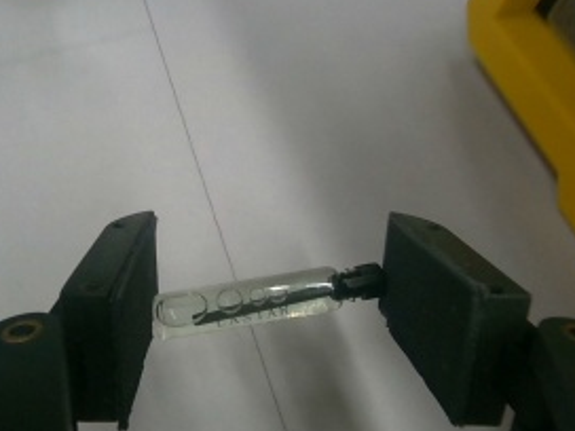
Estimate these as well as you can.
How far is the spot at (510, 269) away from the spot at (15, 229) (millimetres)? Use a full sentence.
The vector from the spot at (510, 269) to the spot at (15, 229) has a length of 160 millimetres.
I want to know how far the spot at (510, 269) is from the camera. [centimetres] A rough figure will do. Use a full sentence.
The z-distance from the camera to the spot at (510, 269) is 15 centimetres.
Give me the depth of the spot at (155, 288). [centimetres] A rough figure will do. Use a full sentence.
The spot at (155, 288) lies at roughly 9 centimetres from the camera.
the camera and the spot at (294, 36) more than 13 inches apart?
Nope
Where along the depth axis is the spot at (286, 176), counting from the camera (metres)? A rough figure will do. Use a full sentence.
Relative to the camera, the spot at (286, 176) sits at a depth of 0.16 metres.
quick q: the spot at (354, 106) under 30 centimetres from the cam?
Yep
